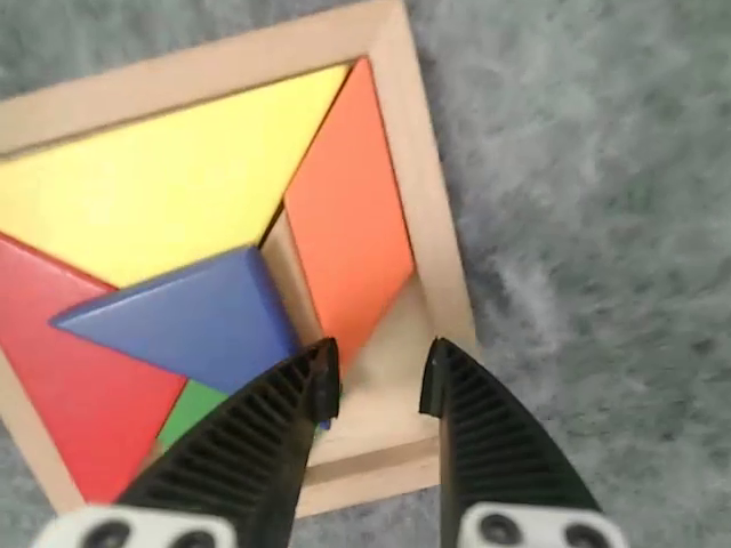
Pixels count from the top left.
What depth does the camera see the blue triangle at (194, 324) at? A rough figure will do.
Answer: The camera is 13 cm from the blue triangle at (194, 324).
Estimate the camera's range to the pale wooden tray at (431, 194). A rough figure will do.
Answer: 12 cm, roughly.
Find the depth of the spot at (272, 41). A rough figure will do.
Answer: 11 cm, roughly.
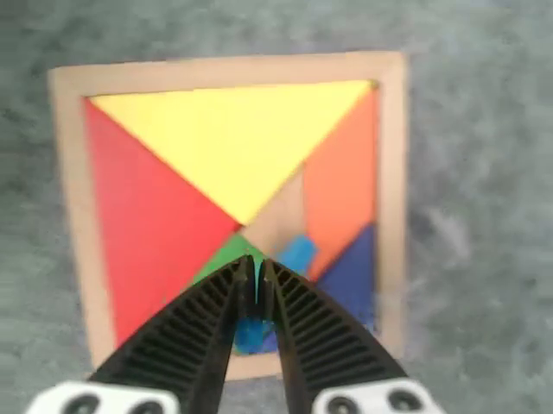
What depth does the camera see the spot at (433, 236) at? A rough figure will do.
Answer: The camera is 16 cm from the spot at (433, 236).
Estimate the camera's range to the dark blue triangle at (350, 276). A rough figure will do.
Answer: 16 cm, roughly.
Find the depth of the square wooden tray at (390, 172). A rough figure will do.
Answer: 15 cm, roughly.
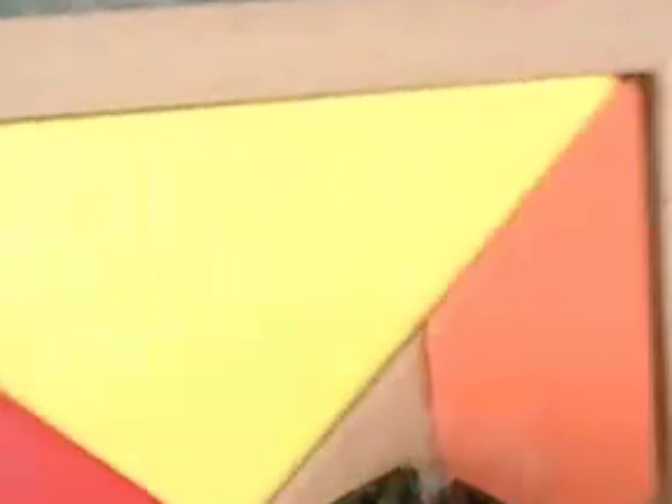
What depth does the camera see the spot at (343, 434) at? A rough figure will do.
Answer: The camera is 13 cm from the spot at (343, 434).
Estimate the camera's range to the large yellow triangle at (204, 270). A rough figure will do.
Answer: 12 cm, roughly.
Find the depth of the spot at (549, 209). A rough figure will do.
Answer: 12 cm, roughly.
